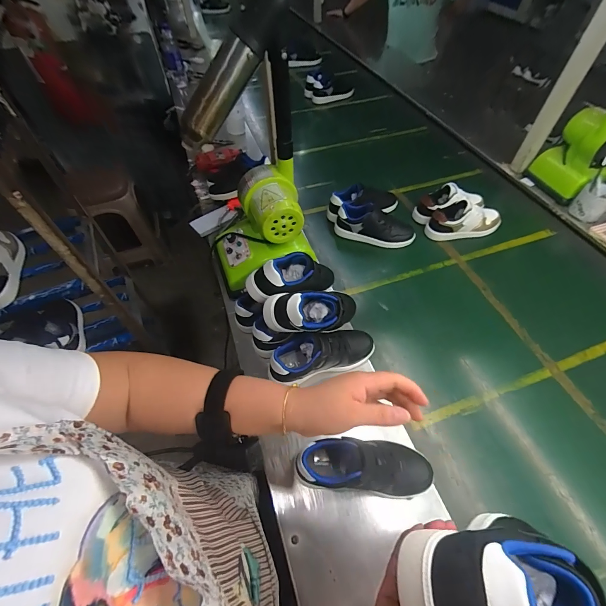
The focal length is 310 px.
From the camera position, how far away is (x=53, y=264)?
2.342ft

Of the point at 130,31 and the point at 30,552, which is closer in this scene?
the point at 30,552

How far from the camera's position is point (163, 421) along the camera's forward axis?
1.057 feet

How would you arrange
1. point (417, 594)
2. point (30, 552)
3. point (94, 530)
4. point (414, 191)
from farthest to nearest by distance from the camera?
point (414, 191)
point (417, 594)
point (94, 530)
point (30, 552)

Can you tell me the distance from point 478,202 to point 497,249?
0.165 meters

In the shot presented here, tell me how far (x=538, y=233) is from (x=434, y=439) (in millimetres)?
712

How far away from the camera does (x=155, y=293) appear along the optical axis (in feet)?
5.474

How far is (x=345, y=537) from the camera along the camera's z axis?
49.5 cm

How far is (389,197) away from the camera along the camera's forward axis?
966 millimetres

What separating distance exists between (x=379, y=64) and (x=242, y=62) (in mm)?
1839

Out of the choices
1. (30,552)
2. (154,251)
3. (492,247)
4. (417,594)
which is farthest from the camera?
(154,251)

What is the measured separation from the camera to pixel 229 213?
921 millimetres

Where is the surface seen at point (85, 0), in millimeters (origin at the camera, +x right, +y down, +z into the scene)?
(-810, -1128, 1167)

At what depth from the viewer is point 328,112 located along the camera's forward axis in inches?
59.40

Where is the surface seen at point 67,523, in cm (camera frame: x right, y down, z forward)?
(-12.4, 11.6, 16.5)

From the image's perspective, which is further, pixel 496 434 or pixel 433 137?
pixel 433 137

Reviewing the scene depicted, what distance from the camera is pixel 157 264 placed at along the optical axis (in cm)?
172.2

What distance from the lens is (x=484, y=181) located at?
1.098 m

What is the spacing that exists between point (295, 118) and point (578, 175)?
1.132 metres

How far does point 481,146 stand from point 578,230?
449 millimetres

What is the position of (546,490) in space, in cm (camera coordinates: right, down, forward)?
(43.8, 33.7, 56.3)

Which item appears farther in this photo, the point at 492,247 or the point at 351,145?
the point at 351,145

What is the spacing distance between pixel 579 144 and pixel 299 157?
2.887ft
